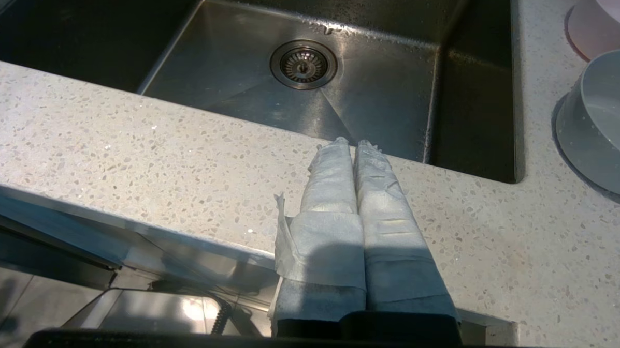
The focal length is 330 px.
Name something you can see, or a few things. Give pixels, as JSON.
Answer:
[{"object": "grey-blue bowl", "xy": [606, 121]}]

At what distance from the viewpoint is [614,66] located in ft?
0.89

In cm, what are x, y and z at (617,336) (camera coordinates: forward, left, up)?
(19.9, -18.8, -10.0)

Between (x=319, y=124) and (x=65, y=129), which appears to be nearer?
(x=65, y=129)

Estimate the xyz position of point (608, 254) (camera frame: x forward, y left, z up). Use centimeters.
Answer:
(22.2, -20.5, -5.5)

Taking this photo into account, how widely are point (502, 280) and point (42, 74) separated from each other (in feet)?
1.29

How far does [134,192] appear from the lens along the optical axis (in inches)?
9.28

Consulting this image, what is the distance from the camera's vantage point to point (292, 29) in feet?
2.06

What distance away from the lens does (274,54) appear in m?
0.60

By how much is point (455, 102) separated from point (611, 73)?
199 millimetres

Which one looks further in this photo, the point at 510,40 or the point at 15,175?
the point at 510,40

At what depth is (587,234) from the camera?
0.23 meters

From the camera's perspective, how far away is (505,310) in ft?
0.68

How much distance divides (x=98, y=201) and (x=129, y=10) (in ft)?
1.26

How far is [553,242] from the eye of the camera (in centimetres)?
22.5

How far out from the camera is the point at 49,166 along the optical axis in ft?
0.80

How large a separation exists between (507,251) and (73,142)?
1.063ft

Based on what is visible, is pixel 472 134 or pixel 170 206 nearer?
pixel 170 206
